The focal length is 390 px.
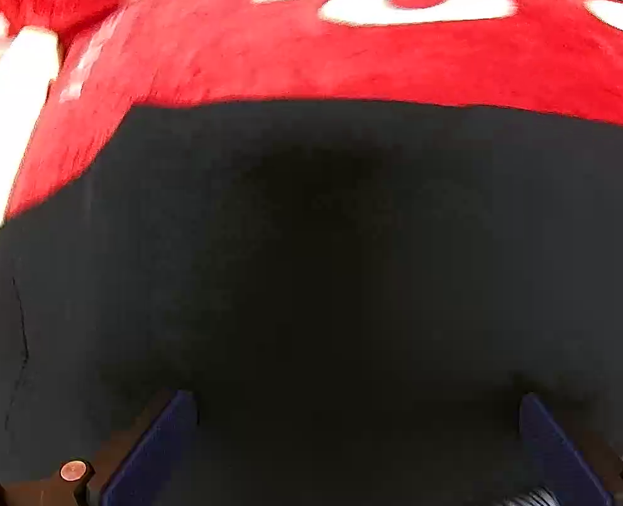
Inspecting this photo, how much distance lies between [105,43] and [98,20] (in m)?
0.079

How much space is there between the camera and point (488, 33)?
178 millimetres

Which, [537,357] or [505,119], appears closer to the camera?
[537,357]

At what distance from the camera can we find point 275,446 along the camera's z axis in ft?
0.335

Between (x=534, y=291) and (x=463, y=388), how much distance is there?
3.8cm

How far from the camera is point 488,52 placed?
0.562ft

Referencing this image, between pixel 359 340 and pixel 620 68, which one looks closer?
pixel 359 340

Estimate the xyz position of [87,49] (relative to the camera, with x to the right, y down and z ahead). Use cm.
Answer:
(-21.6, -19.2, 28.5)

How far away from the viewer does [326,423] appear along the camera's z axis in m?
0.102

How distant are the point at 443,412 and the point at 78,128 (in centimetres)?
26.3

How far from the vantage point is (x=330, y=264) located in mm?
116

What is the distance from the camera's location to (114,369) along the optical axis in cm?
11.6

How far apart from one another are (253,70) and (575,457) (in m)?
0.217

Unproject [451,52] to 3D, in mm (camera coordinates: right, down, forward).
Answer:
(70, -107, 175)

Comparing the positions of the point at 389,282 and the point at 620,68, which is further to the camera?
the point at 620,68

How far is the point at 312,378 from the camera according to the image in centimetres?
10.6

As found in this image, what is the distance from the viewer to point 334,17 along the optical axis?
20.5cm

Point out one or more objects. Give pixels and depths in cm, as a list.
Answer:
- dark pants (352, 256): 11.6 cm
- sofa seat (415, 60): 17.6 cm
